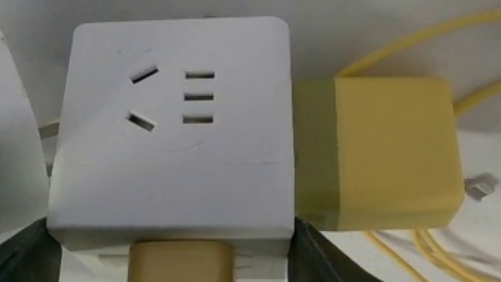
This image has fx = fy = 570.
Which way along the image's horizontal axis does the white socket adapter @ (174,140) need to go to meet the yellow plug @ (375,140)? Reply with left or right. Right
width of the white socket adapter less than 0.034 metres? No
